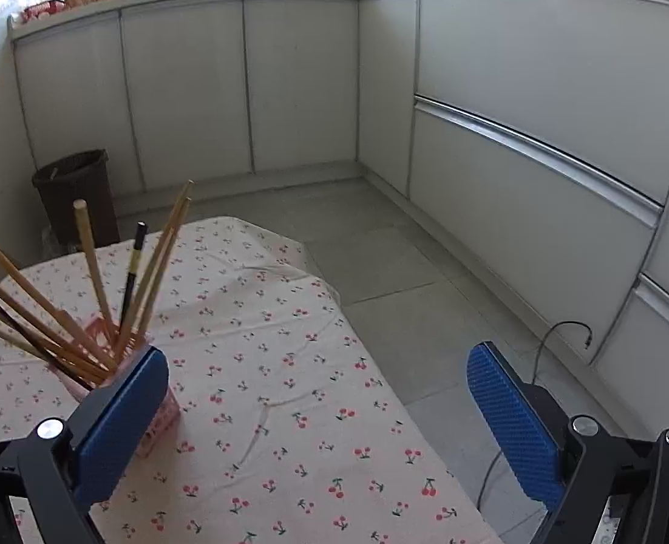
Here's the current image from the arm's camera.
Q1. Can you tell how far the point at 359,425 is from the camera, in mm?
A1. 324

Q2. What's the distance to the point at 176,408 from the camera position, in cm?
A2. 32.2

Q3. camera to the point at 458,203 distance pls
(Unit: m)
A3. 0.880

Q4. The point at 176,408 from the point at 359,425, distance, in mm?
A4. 174

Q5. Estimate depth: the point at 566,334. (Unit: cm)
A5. 61.8

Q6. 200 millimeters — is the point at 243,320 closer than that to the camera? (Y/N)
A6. N.

